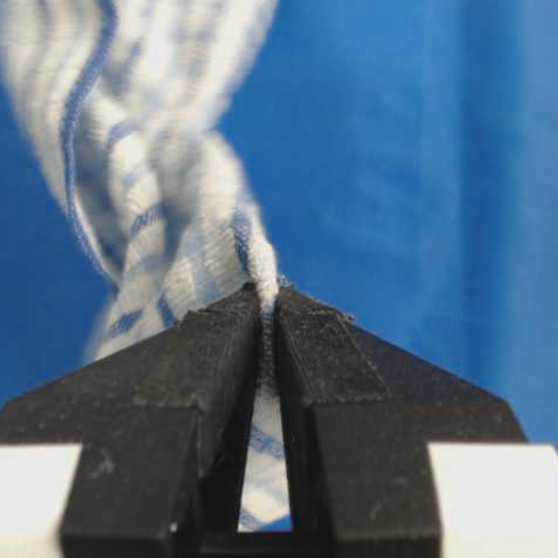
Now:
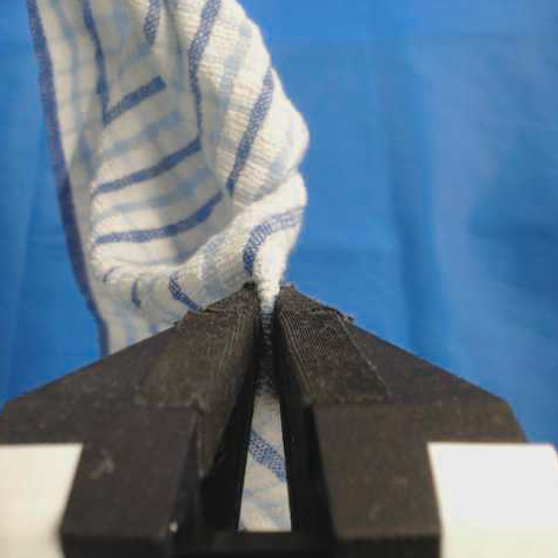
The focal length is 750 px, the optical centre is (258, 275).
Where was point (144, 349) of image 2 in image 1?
on the gripper
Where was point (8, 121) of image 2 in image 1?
out of view
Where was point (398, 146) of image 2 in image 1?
out of view
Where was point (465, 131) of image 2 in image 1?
out of view
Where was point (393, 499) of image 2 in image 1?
on the gripper
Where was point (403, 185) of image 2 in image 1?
out of view
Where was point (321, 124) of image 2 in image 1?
out of view
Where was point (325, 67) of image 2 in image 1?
out of view
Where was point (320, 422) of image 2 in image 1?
on the gripper
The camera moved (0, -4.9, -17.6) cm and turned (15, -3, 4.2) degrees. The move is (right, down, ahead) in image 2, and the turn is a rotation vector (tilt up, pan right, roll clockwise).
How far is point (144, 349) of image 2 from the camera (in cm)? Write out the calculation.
In image 1: it moves with the camera, so can't triangulate
Estimated depth ≈ 11.7 cm
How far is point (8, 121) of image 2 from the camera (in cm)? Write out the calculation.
In image 1: out of view, so can't triangulate
Estimated depth ≈ 61.8 cm
